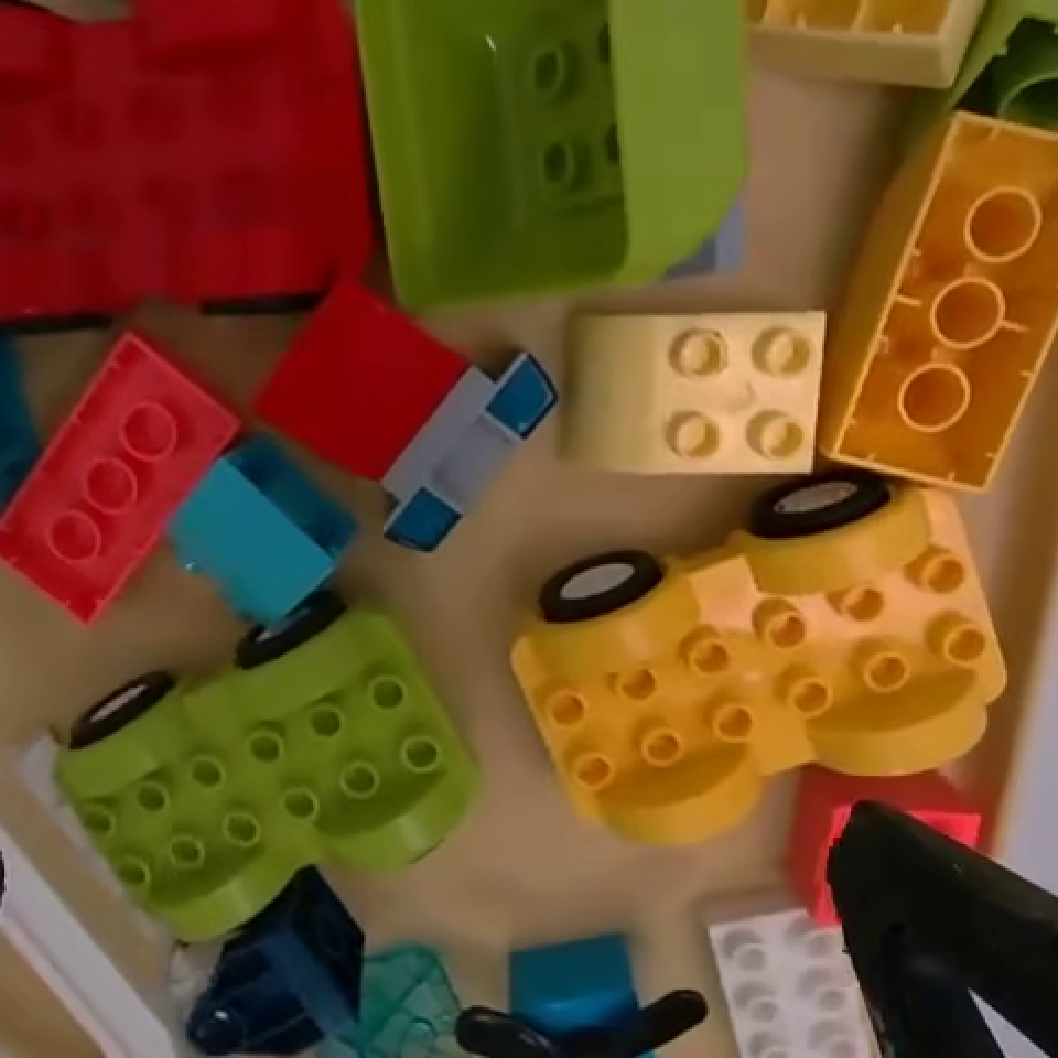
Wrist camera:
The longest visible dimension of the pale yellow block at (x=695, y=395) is 0.050 metres.
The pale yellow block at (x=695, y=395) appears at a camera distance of 0.171 metres.
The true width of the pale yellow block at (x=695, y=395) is 0.031 metres.
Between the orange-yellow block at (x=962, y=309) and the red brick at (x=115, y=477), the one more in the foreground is the orange-yellow block.
